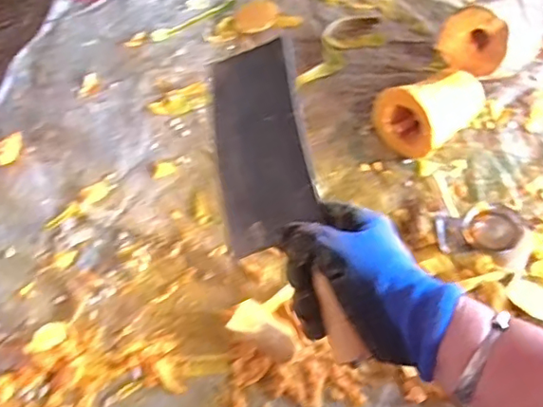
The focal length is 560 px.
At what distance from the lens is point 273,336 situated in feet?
1.846

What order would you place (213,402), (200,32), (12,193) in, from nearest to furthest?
(213,402)
(12,193)
(200,32)

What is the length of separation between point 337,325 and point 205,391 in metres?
0.214

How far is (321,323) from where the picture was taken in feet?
1.295

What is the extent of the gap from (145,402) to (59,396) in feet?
0.267

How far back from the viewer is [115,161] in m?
0.732

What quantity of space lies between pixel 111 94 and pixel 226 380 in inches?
18.01

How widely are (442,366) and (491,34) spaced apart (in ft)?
1.845

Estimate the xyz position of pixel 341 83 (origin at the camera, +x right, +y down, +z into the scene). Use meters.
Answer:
(0.103, -0.176, 0.819)

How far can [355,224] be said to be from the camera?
0.399 metres

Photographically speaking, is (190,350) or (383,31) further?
(383,31)

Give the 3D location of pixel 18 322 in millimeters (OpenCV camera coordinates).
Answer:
(-257, 121, 588)

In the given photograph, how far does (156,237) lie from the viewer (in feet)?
2.157

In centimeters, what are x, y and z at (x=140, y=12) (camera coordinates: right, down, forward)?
(-21.8, -32.0, 95.8)

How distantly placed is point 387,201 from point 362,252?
331mm

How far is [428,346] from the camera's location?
1.114 feet

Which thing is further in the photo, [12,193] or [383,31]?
[383,31]

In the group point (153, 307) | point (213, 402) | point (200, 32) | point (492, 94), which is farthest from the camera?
point (200, 32)

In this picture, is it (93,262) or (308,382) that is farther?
(93,262)

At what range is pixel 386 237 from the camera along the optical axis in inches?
15.11

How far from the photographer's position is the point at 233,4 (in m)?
0.968

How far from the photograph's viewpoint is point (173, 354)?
564 millimetres

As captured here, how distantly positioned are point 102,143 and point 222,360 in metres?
0.351
